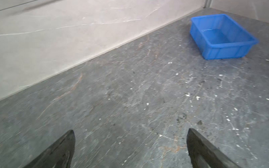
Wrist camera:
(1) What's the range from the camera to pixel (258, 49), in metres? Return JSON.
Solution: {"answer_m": 0.397}
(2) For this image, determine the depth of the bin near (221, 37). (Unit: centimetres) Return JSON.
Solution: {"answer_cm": 46.0}
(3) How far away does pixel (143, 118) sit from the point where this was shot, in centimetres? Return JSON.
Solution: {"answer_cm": 30.1}
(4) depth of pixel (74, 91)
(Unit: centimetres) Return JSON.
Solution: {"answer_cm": 38.5}
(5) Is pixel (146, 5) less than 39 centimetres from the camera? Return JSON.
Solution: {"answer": false}
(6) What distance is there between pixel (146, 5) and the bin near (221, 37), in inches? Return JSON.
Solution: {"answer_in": 13.5}
